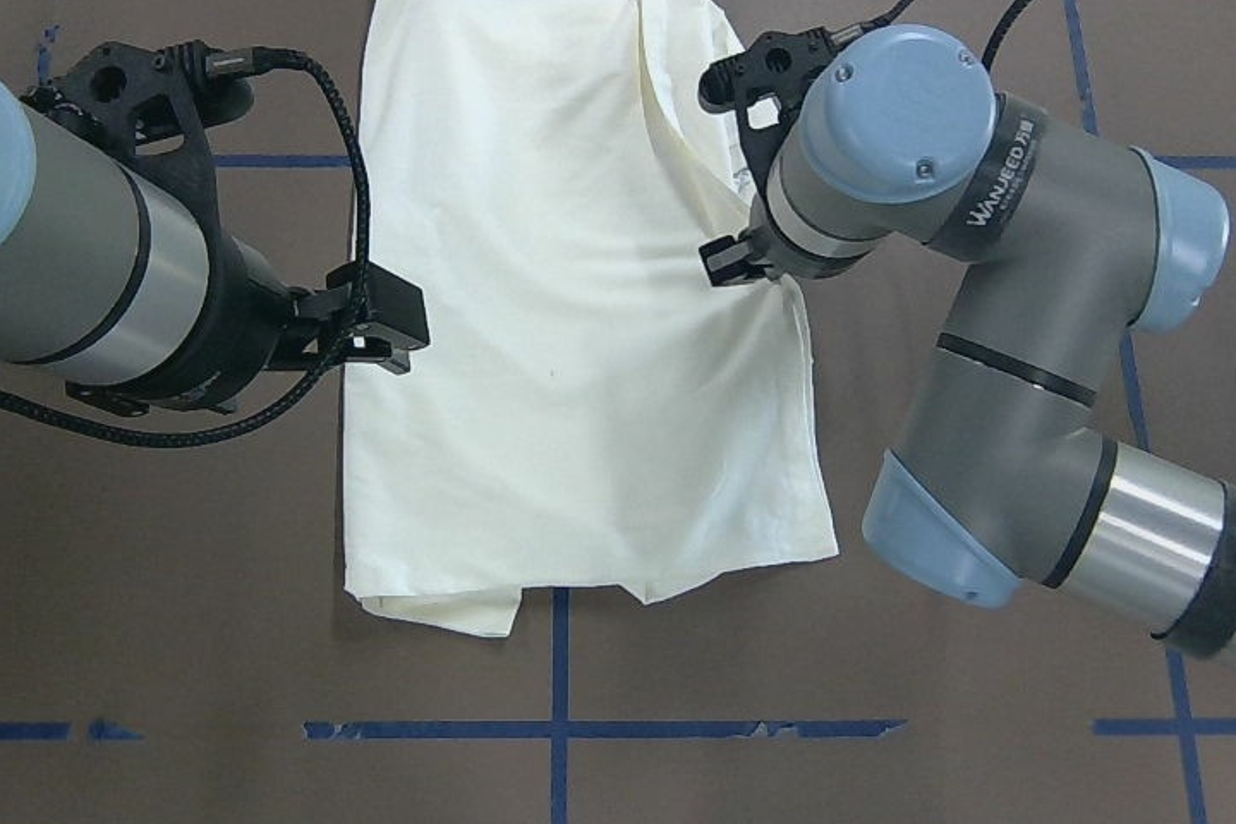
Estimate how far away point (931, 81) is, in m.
0.515
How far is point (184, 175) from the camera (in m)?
0.444
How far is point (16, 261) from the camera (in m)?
0.331
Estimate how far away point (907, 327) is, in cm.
85.7
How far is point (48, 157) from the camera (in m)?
0.337
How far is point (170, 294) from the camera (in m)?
0.403
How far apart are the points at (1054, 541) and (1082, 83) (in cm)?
51.6
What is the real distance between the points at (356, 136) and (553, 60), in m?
0.158
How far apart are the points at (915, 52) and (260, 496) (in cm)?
52.0
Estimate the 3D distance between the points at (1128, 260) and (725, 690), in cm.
38.5
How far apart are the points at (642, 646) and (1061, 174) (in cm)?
41.1
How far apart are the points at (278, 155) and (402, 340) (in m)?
0.421
